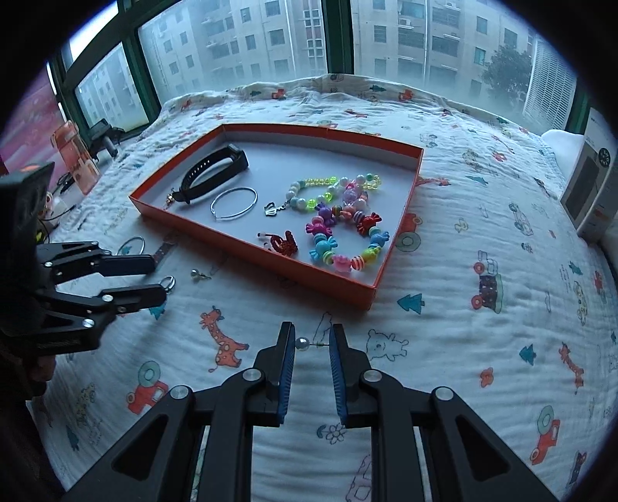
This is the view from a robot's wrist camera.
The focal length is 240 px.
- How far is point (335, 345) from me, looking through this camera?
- 9.6 cm
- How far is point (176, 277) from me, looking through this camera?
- 18.1 cm
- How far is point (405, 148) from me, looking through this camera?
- 22.0 cm
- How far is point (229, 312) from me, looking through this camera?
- 15.9 cm
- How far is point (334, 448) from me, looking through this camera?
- 10.2 cm
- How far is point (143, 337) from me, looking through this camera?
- 14.9 cm
